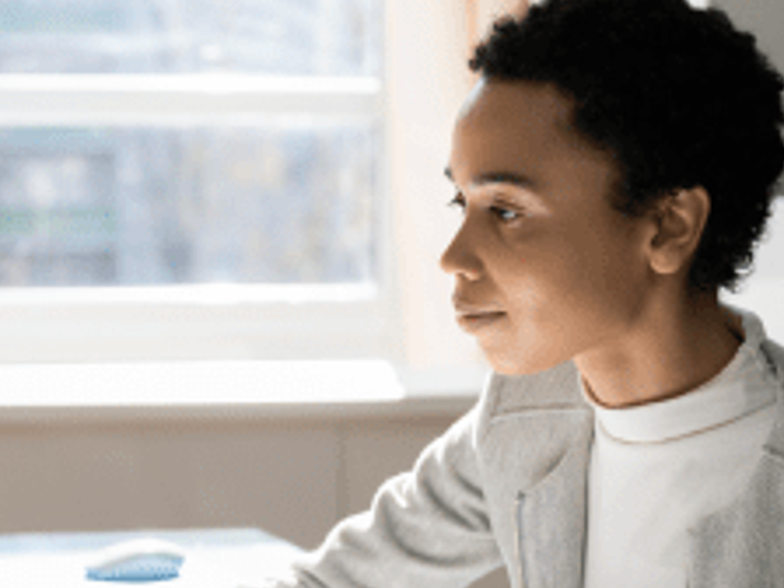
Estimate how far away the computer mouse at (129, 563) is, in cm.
157.7
